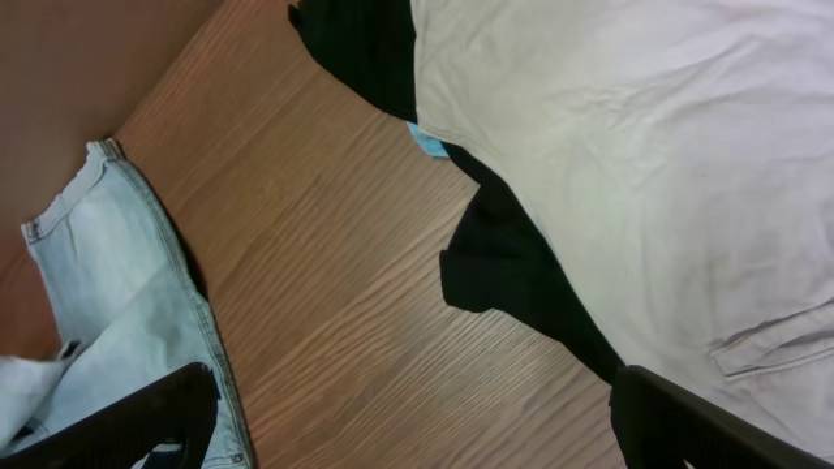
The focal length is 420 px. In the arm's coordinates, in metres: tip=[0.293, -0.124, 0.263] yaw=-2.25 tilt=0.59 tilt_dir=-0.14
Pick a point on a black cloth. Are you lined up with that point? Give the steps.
Black cloth: at (502, 274)
Where the gripper would land: (517, 298)
Error right in the image ≈ -0.011 m
Error up in the image ≈ 0.018 m
Image right, in the arm's axes = (cos(yaw), sin(yaw)) = (cos(-2.25), sin(-2.25)) = (-0.628, -0.778)
Image up, in the arm's axes = (-sin(yaw), cos(yaw)) = (0.778, -0.628)
Move = error right * image right + error up * image up = -0.011 * (-0.628, -0.778) + 0.018 * (0.778, -0.628) = (0.021, -0.003) m
Target = tip + move = (0.293, -0.124) + (0.021, -0.003) = (0.314, -0.127) m
Distance to move = sqrt(0.021^2 + (-0.003)^2) = 0.021 m
Lined up (within 0.02 m)? 0.021 >= 0.02, so no
